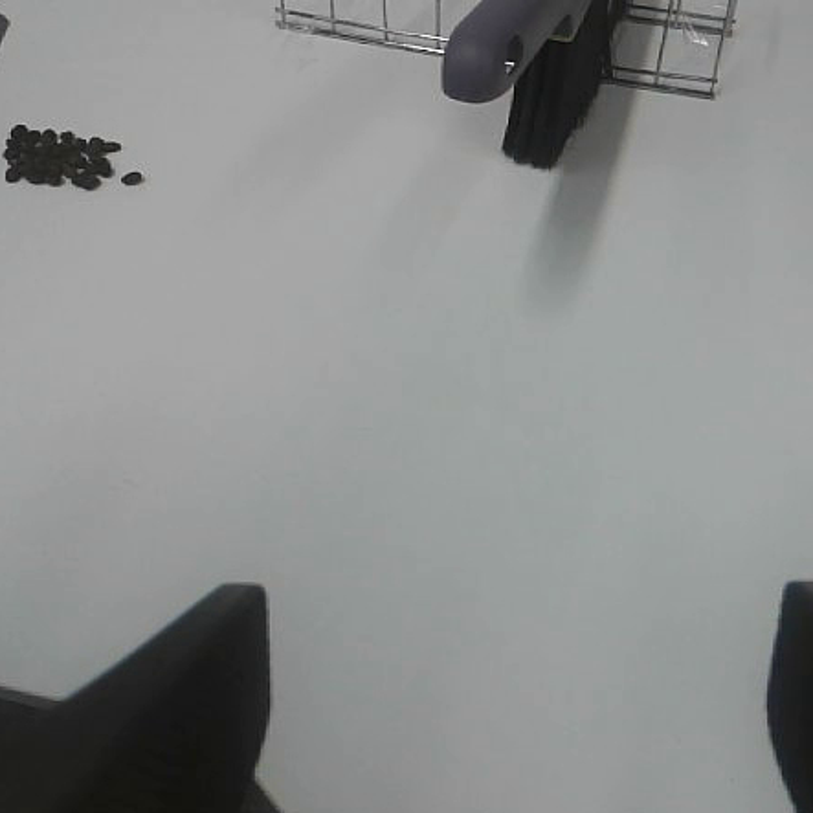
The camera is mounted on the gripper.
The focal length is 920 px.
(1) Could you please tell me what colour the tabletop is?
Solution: White or pale grey
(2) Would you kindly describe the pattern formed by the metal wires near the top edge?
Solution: The thin metal wires cross each other to form an open grid.
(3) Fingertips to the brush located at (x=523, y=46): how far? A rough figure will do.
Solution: 33 centimeters.
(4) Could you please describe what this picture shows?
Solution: A pale surface seen between two dark gripper fingers, with a small pile of dark bean-like pieces at the upper left and a brush resting on a wire rack at the top.
